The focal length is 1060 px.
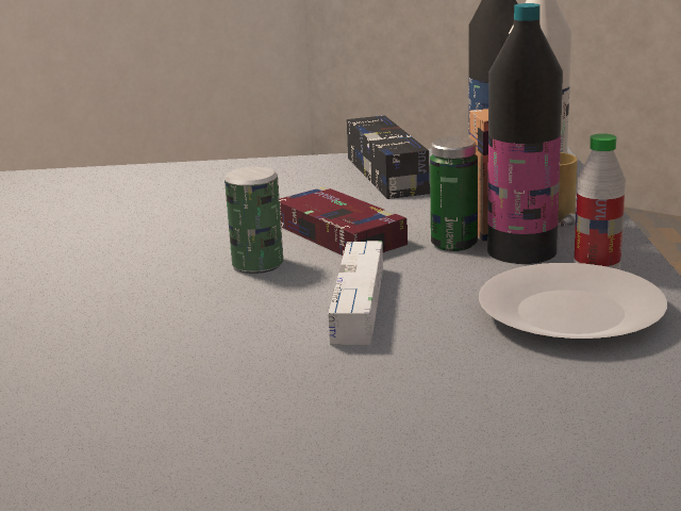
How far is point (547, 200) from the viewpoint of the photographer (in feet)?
4.254

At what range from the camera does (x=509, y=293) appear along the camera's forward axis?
1.214 metres

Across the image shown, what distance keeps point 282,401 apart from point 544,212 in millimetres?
455

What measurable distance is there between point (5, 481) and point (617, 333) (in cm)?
61.0

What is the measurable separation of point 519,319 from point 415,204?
16.72 inches

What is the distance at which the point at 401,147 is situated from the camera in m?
1.584

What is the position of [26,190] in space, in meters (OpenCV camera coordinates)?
(-0.503, -0.105, 1.697)

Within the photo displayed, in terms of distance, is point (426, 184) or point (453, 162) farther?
point (426, 184)

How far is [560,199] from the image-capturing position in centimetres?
144.2

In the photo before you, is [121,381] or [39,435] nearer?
[39,435]

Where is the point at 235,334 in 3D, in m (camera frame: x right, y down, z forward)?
(-0.115, 0.087, 1.168)

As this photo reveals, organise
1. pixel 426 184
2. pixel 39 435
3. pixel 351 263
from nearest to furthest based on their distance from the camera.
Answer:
1. pixel 39 435
2. pixel 351 263
3. pixel 426 184

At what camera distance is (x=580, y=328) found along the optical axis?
3.729ft

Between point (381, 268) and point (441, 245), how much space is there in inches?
4.44

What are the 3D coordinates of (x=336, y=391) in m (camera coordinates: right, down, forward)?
(-0.004, 0.133, 1.040)

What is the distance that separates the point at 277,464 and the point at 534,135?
0.548 meters

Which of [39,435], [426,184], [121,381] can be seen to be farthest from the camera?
[426,184]

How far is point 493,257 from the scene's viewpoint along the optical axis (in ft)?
4.407

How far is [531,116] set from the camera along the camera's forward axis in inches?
49.24

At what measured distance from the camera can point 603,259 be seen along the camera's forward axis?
4.133 ft

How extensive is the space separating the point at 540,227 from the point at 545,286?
0.100 metres

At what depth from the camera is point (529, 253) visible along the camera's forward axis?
51.78 inches
